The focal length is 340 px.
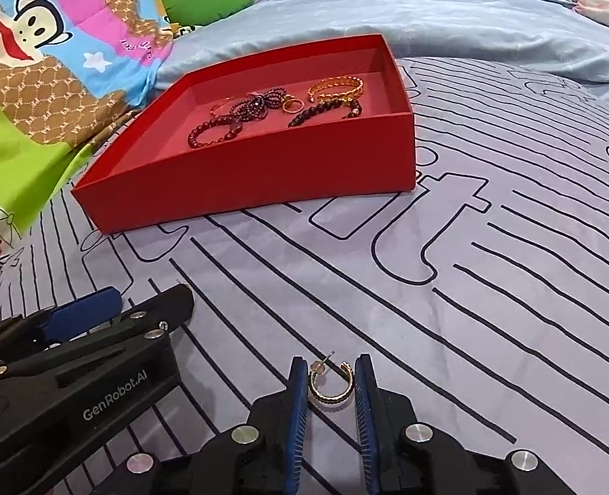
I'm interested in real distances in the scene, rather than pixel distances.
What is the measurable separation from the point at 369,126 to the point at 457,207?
0.067m

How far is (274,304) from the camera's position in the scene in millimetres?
165

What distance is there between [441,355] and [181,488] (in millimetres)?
108

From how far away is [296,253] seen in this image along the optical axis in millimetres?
184

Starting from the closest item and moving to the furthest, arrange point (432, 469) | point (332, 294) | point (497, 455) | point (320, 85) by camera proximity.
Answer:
1. point (432, 469)
2. point (497, 455)
3. point (332, 294)
4. point (320, 85)

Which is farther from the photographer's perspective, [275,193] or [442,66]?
[442,66]

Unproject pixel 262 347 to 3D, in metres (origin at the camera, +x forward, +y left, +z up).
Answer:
(0.150, 0.020, -0.044)

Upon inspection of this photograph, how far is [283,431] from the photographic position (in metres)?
0.079

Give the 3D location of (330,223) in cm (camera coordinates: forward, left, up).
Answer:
(19.3, -1.5, 1.4)

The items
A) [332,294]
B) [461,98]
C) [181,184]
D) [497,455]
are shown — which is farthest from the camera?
[461,98]

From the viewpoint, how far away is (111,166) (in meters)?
0.260

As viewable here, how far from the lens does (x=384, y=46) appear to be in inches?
11.85

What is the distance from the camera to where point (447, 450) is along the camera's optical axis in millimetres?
63

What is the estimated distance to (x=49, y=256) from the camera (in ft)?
0.862

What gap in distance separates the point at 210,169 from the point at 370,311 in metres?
0.122

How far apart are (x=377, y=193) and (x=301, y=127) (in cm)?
6.2

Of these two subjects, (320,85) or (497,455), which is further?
(320,85)

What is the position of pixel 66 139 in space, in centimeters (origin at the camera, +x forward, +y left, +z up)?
(40.6, 35.4, 16.9)

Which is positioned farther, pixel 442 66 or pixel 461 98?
pixel 442 66

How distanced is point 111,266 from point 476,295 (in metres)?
0.229

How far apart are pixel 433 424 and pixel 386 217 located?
0.113 m

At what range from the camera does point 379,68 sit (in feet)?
1.148

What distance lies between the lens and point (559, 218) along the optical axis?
0.515 ft
